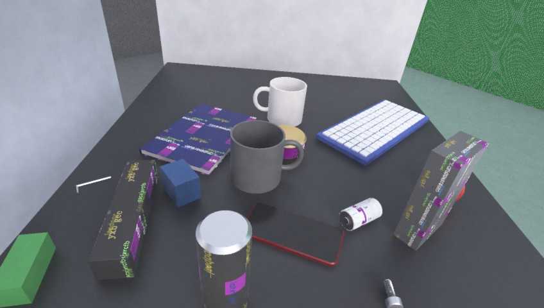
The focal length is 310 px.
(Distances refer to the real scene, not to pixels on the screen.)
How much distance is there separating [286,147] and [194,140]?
188 millimetres

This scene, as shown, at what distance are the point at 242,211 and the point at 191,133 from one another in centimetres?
23.8

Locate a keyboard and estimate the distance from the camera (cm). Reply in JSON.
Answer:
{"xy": [372, 131], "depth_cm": 70.2}

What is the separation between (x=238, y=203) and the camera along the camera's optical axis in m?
0.507

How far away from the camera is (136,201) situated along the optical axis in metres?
0.439

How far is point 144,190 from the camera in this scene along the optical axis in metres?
0.460

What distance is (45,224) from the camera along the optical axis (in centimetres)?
44.2

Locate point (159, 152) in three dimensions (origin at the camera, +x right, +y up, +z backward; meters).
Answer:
(-0.212, 0.003, -0.583)

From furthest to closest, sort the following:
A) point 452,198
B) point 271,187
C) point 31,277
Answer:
1. point 271,187
2. point 452,198
3. point 31,277

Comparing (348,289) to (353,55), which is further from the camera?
(353,55)

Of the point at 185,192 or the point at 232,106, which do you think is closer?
the point at 185,192

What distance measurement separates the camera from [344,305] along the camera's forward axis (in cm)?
37.9

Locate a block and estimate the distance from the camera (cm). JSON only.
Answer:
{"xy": [25, 268], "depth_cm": 35.2}

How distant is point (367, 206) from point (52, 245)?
443 mm

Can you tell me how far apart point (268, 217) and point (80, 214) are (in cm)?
28.1

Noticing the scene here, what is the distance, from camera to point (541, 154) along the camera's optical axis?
225.8 cm

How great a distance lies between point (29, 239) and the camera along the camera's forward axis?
0.383 m

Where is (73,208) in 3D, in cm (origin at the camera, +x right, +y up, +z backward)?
(-30.2, -8.3, -47.0)

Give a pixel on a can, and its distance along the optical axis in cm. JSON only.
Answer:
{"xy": [224, 259], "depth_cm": 27.7}

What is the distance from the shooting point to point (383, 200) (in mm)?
540

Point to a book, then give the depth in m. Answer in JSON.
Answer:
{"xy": [197, 138], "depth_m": 0.630}
